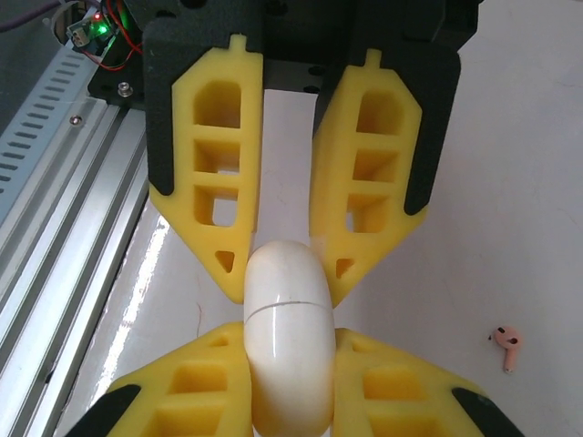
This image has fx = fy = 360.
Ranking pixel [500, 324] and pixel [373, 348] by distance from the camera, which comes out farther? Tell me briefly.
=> Pixel [500, 324] lies farther out.
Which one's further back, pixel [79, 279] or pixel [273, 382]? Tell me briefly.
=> It would be pixel [79, 279].
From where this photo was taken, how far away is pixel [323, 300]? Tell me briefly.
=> About 8.0 cm.
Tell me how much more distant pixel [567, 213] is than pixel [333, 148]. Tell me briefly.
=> Roughly 24.4 cm.
